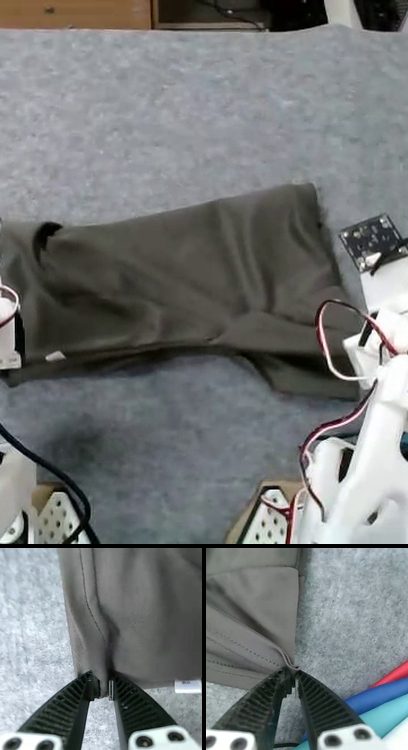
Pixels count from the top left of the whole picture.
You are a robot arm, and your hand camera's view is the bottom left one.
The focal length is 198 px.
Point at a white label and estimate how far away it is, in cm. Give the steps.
Location: (188, 686)
Edges: (174, 686), (201, 686)
Size in pixels = 201 − 174 = 27 px
Real size ≈ 1.8 cm
Depth = focal length × real size ÷ size in pixels = 198 × 1.8 ÷ 27 = 13.2 cm
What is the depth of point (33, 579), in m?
0.116
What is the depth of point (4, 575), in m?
0.115
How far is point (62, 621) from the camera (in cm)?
12.7
